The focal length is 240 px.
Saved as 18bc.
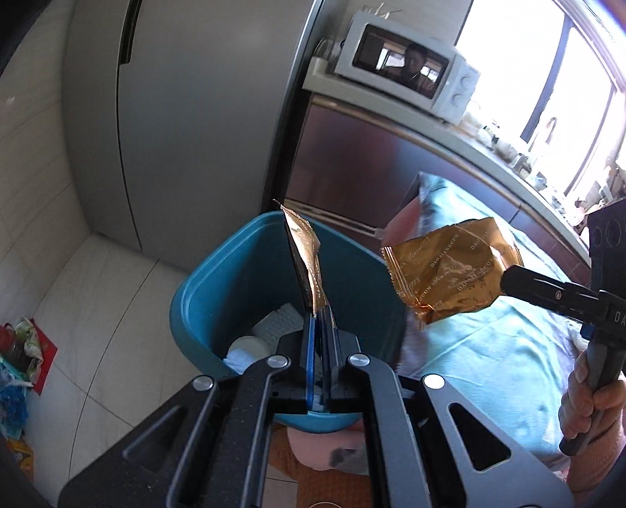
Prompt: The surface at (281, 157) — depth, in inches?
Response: 24.8 inches or so.

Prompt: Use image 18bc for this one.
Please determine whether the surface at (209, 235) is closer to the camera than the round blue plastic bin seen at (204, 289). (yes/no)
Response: no

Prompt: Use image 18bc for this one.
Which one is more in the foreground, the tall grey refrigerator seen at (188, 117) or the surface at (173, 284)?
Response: The tall grey refrigerator seen at (188, 117) is the nearer one.

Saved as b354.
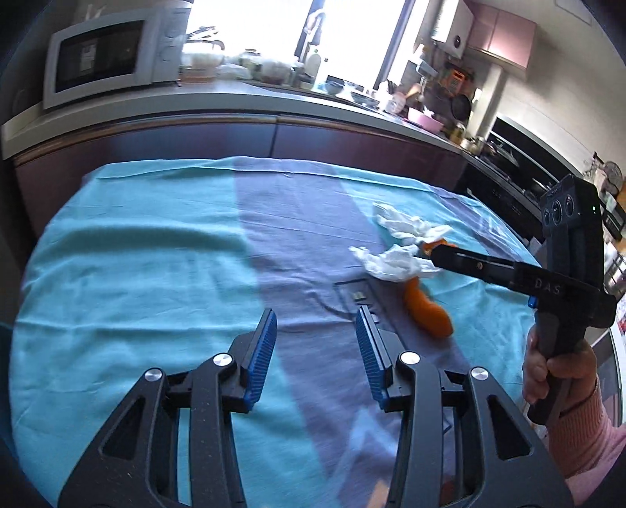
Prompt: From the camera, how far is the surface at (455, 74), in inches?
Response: I'd say 52.9 inches.

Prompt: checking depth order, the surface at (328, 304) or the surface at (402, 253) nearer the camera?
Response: The surface at (328, 304) sits closer.

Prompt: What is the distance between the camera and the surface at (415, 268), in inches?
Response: Looks like 8.6 inches.

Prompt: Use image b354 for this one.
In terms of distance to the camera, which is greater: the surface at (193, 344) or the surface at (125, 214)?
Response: That would be the surface at (125, 214).

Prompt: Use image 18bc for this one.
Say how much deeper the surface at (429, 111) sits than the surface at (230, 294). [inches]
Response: The surface at (429, 111) is 13.5 inches farther back.

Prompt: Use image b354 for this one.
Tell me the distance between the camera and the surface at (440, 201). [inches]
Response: Maybe 18.5 inches.

